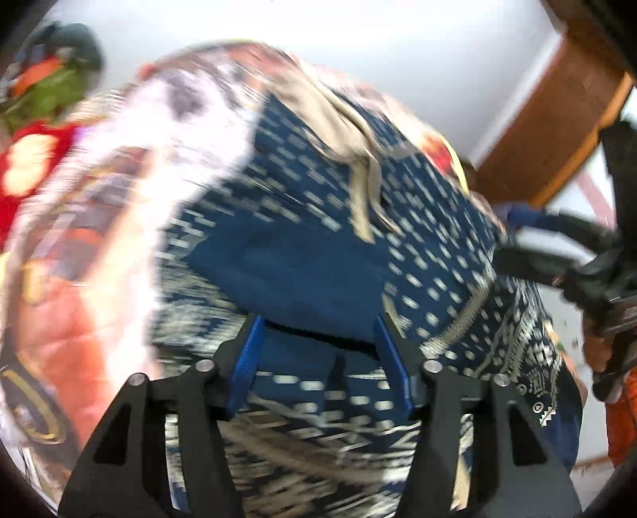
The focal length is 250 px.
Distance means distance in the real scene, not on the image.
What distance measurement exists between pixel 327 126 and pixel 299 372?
0.30 meters

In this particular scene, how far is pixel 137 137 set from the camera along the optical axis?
274 mm

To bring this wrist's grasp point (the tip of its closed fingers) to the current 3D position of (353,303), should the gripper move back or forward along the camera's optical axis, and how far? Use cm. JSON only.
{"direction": "forward", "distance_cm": 9.4}

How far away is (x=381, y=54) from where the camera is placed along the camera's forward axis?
107.0 centimetres

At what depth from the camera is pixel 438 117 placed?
1.53m

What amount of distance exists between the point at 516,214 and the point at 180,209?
0.37m

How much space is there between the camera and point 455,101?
1387 mm

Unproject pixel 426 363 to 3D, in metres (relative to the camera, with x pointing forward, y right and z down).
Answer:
(0.075, 0.037, 0.038)

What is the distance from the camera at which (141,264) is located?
217 mm

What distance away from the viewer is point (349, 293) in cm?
23.1

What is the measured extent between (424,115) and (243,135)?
5.812ft

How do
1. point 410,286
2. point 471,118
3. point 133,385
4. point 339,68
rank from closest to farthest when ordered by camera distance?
point 133,385
point 410,286
point 339,68
point 471,118

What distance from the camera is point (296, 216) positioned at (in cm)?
27.0

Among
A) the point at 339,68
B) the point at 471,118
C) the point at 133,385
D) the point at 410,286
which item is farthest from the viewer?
the point at 471,118

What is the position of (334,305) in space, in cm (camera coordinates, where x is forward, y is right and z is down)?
(22.1, 1.3, 4.4)

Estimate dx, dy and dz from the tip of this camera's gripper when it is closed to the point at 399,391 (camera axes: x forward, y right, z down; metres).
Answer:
(-0.059, 0.027, 0.011)

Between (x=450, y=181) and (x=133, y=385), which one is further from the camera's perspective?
(x=450, y=181)

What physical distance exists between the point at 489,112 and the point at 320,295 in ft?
7.51

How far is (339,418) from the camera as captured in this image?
0.15m

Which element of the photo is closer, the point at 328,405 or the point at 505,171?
the point at 328,405

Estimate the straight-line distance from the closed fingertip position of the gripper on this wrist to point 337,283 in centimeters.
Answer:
10.8

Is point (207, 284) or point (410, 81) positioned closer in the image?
point (207, 284)

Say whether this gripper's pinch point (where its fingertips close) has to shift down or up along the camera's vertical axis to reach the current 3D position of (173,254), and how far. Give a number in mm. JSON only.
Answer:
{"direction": "up", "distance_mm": 37}

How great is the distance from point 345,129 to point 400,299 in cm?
23.8

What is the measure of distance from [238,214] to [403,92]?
5.430 feet

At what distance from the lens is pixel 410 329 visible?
21.3 cm

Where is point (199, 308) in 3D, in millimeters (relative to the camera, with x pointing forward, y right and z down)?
(193, -106, 45)
